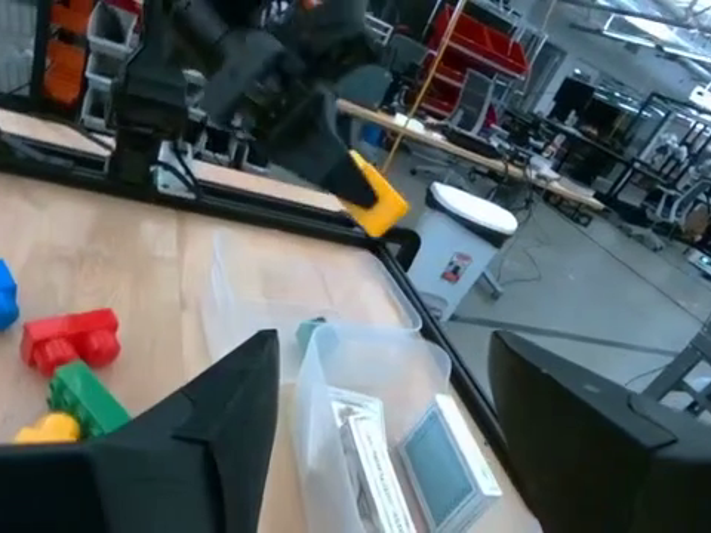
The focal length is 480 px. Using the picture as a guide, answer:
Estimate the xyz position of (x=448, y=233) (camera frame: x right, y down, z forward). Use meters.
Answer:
(0.410, -0.148, 2.147)

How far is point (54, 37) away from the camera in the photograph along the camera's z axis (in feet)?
7.026

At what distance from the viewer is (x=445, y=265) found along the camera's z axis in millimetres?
2241

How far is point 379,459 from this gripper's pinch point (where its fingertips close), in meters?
0.224

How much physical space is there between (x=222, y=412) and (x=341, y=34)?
303mm

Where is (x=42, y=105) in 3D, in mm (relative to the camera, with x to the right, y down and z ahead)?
(-1485, -761, 2213)

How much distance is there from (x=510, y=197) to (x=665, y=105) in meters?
3.495

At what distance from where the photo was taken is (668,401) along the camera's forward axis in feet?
8.467

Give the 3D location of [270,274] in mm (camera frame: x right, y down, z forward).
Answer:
(-106, 10, 593)

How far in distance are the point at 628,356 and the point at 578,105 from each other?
3152mm

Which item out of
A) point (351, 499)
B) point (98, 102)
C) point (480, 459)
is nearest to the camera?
point (351, 499)

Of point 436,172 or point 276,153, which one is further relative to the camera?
point 436,172

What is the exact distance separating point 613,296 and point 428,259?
8.421ft

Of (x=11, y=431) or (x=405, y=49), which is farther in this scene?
(x=405, y=49)

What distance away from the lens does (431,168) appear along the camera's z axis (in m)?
4.223

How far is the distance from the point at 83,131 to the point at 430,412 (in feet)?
1.950

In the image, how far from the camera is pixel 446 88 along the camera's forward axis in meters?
4.042

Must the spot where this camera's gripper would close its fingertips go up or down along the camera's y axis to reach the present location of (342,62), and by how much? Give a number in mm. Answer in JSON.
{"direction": "up", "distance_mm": 160}

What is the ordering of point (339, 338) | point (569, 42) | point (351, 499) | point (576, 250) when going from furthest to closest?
point (569, 42) > point (576, 250) > point (339, 338) > point (351, 499)

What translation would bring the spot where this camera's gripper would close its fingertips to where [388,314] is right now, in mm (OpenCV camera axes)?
(35, 44, 521)

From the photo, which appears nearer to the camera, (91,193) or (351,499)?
(351,499)

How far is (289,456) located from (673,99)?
20.213 feet

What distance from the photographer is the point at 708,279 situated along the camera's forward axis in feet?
16.944

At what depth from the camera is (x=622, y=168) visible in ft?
17.656

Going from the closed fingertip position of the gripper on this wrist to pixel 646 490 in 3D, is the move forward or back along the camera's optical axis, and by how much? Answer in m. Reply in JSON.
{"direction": "back", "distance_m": 0.049}

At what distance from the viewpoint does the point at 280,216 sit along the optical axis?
0.700 meters

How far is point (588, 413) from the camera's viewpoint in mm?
71
